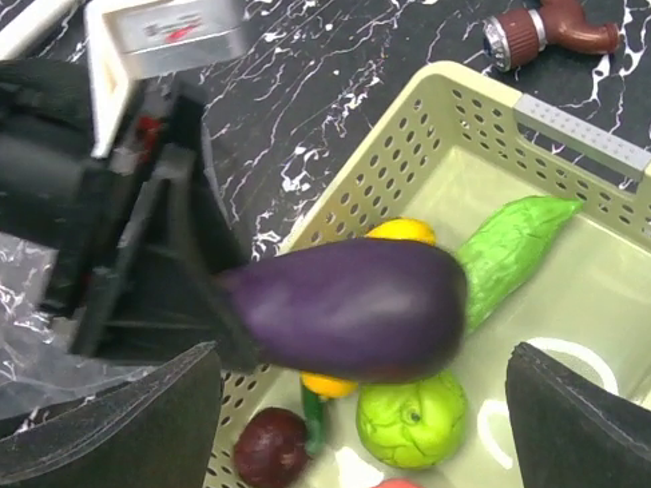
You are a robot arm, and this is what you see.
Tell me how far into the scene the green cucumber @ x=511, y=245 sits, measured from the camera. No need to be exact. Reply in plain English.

The distance between the lens and the green cucumber @ x=511, y=245 is 33cm.

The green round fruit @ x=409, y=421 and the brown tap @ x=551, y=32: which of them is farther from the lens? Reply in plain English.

Comparing the brown tap @ x=551, y=32 and the green round fruit @ x=409, y=421, the more distant object is the brown tap.

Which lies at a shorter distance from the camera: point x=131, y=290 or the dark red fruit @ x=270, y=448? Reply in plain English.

For point x=131, y=290 versus the dark red fruit @ x=270, y=448, closer to the camera is point x=131, y=290.

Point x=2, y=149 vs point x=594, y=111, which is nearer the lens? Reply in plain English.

The nearer to the camera, of point x=2, y=149 and point x=594, y=111, is point x=2, y=149.

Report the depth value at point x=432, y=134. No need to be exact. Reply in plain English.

The distance between the lens and point x=432, y=134 is 39cm.

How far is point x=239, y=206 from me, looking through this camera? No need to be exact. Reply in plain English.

Point x=239, y=206 is at a depth of 48cm.

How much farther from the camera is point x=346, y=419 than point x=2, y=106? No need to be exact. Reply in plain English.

The distance from the camera to point x=346, y=419 exceeds that to point x=2, y=106 by 14cm.

